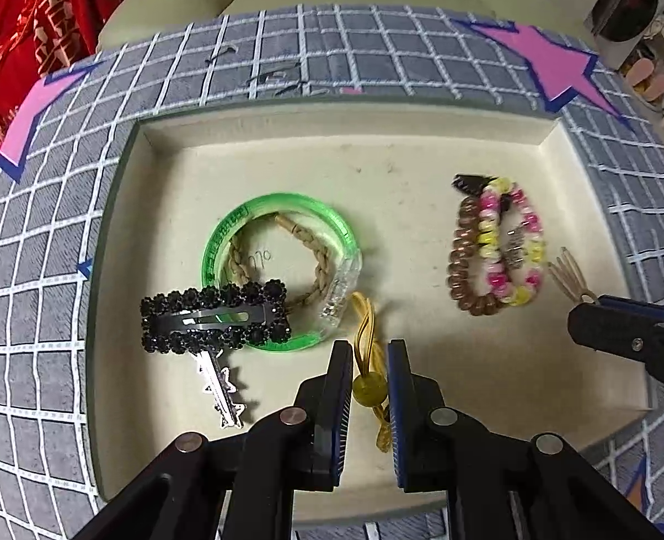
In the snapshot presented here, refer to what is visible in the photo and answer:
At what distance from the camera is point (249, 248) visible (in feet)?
0.581

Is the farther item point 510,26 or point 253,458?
point 510,26

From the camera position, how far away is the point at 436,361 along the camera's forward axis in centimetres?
15.9

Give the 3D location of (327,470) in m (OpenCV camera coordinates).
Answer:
(-0.002, 0.046, 0.068)

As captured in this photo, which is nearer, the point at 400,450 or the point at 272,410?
the point at 400,450

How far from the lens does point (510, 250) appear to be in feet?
0.592

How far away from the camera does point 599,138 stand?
233 mm

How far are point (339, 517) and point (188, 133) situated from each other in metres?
0.223

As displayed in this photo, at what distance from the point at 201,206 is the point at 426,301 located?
0.138 m

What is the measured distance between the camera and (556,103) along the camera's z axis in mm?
243

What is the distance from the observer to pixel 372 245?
181 mm

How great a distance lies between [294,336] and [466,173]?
14.8 centimetres

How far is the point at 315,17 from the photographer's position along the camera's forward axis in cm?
27.0

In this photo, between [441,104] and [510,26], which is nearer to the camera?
[441,104]

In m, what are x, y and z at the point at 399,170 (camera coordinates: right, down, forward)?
(0.041, -0.061, 0.200)

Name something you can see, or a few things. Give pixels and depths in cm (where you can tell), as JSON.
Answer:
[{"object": "braided cord bracelet", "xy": [320, 273]}, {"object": "cream tray", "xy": [343, 115], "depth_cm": 19.3}, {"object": "black rhinestone clip", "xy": [212, 322], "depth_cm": 14.6}, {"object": "green bangle", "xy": [279, 206]}, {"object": "silver star pin", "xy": [219, 387], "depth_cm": 14.9}, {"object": "yellow elastic hair tie", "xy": [367, 322]}]

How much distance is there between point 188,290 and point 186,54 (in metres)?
0.243

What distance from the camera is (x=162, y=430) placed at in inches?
5.65
